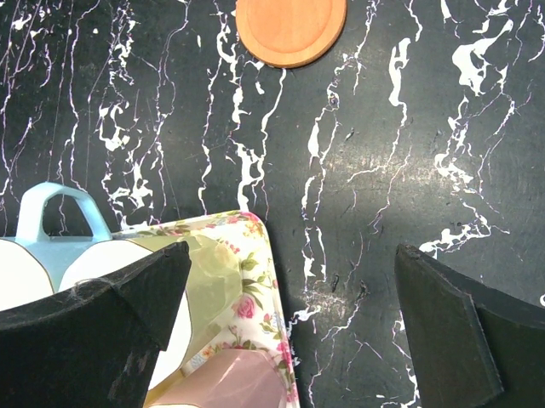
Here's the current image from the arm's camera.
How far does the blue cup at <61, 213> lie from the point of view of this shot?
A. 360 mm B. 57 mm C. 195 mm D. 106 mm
A
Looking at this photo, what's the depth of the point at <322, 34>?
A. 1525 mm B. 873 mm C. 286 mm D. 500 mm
C
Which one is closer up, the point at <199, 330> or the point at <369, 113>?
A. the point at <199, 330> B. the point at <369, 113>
A
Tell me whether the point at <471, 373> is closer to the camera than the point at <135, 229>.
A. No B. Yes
B
